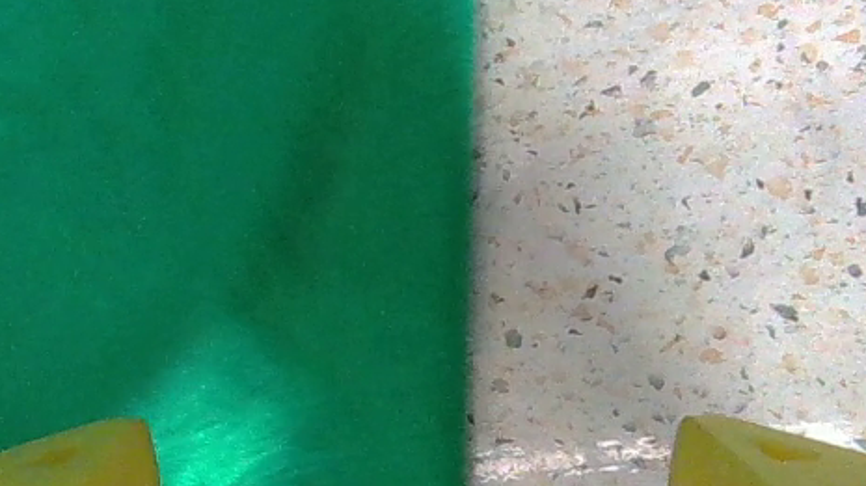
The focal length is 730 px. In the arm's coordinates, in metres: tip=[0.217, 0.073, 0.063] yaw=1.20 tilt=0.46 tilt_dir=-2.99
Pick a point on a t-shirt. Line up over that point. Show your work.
T-shirt: pixel (82, 103)
Where the gripper would land: (476, 338)
Error right in the image ≈ -0.085 m
Error up in the image ≈ 0.048 m
Image right, in the arm's axes = (cos(yaw), sin(yaw)) = (cos(1.20), sin(1.20)) = (0.362, 0.932)
Image up, in the arm's axes = (-sin(yaw), cos(yaw)) = (-0.932, 0.362)
Move = error right * image right + error up * image up = -0.085 * (0.362, 0.932) + 0.048 * (-0.932, 0.362) = (-0.076, -0.062) m
New position = tip + move = (0.217, 0.073) + (-0.076, -0.062) = (0.141, 0.011) m
Length of the move = sqrt((-0.076)^2 + (-0.062)^2) = 0.098 m
Lined up before the move (within 0.02 m)? 0.098 >= 0.02, so no
